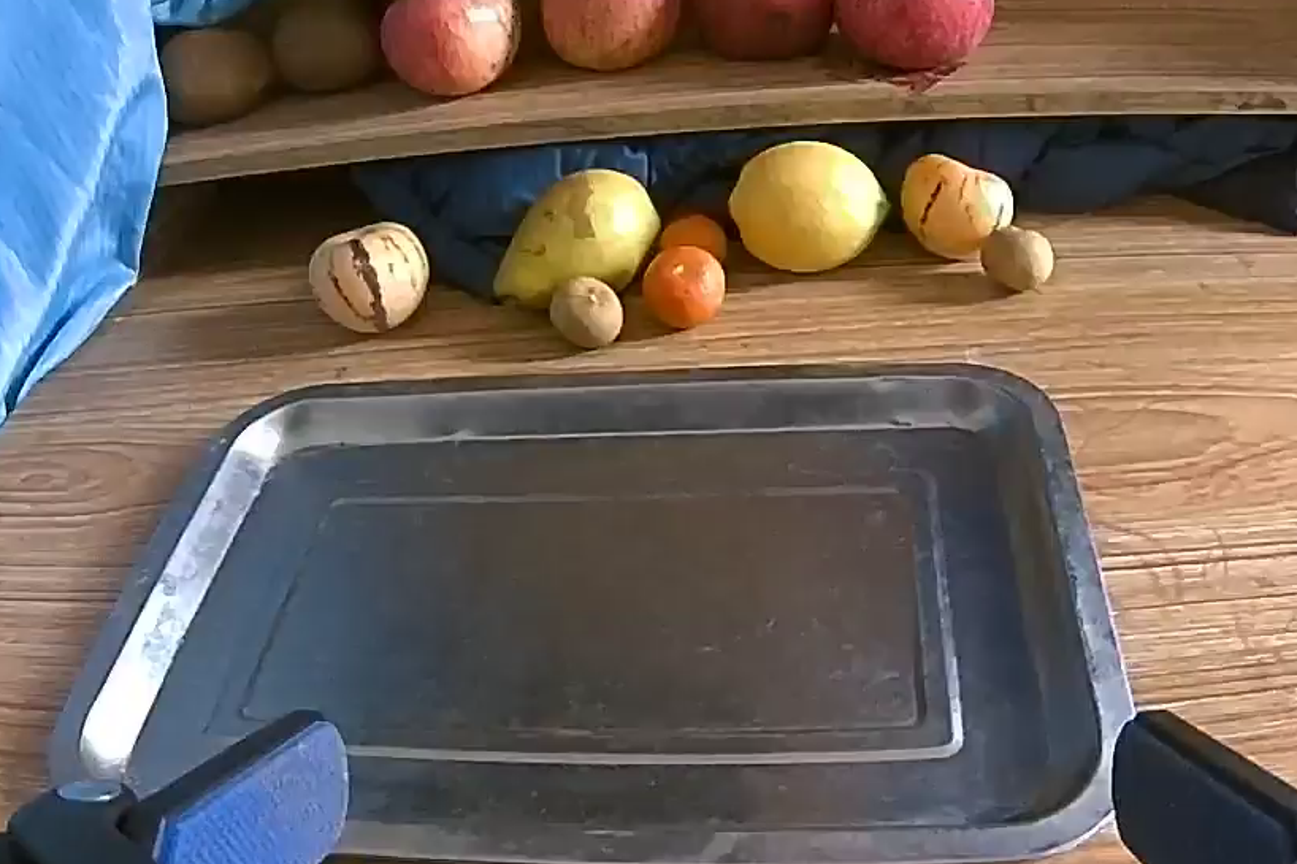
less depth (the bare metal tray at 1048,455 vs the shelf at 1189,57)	bare metal tray
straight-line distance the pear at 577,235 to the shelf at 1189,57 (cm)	29
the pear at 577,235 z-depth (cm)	47
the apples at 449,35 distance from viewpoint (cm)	50
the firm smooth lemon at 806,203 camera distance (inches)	19
